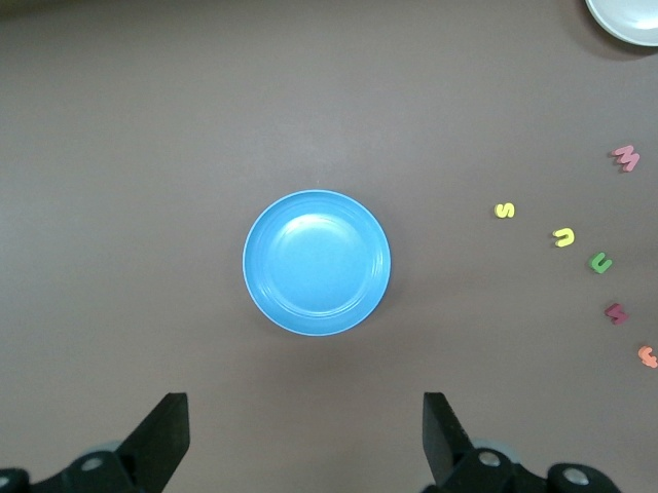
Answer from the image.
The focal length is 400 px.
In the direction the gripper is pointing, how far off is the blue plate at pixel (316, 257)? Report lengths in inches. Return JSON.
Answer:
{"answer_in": 15}
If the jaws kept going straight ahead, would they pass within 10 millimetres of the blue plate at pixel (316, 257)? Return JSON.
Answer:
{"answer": false}
